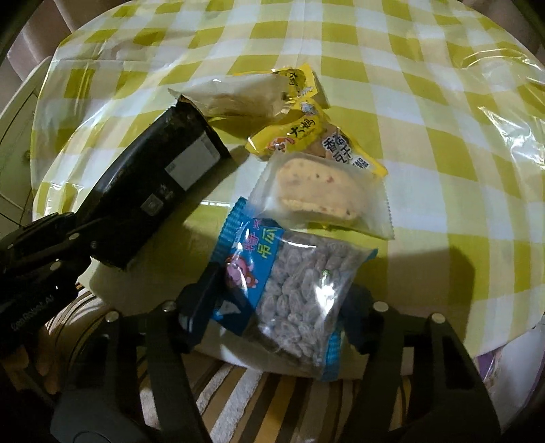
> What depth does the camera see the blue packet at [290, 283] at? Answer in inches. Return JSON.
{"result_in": 4}
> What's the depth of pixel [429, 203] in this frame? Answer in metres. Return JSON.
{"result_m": 0.12}
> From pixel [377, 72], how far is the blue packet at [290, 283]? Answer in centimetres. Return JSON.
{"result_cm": 25}
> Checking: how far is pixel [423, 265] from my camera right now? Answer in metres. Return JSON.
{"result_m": 0.11}
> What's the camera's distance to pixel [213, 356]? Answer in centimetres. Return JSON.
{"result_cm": 11}
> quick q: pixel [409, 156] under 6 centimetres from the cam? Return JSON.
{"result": false}
